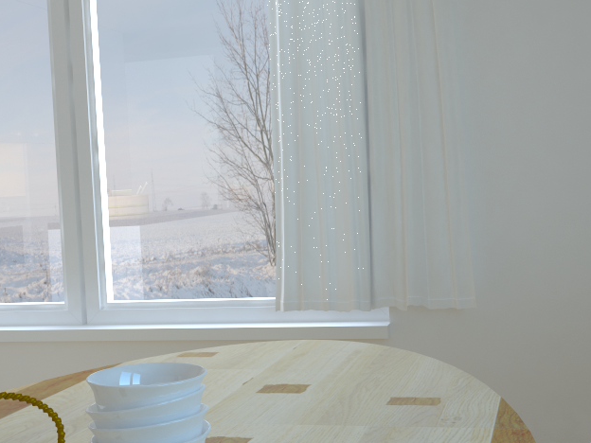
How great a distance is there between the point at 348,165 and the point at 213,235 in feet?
2.41

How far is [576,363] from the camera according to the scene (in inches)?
121

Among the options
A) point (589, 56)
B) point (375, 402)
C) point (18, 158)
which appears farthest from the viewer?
point (18, 158)

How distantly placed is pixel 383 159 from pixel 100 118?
1.31 meters

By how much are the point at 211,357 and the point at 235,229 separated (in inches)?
63.0

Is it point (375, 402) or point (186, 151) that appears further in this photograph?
point (186, 151)

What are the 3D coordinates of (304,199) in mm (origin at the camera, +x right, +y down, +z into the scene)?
(35, -86, 3220)

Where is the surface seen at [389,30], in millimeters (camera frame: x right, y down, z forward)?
(355, -720, 3117)

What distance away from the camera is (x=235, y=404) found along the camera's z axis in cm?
152

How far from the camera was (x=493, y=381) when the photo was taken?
3.16 meters

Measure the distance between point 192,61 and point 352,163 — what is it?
883 mm

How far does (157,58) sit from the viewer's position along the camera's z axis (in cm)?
359

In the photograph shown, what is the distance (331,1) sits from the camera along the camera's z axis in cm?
316

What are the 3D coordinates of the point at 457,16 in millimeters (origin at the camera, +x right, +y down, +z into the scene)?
(614, -775, 3109)

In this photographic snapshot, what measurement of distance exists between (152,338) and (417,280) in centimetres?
115

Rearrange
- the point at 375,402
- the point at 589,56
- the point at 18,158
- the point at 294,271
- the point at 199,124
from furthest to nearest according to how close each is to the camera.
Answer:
the point at 18,158 → the point at 199,124 → the point at 294,271 → the point at 589,56 → the point at 375,402

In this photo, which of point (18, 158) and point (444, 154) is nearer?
point (444, 154)

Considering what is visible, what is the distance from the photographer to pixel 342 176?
125 inches

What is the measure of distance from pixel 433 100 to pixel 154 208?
4.27ft

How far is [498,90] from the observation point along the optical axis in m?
3.08

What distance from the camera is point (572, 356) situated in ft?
10.1

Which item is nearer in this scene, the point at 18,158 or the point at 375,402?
the point at 375,402

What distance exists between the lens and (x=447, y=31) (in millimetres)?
3058
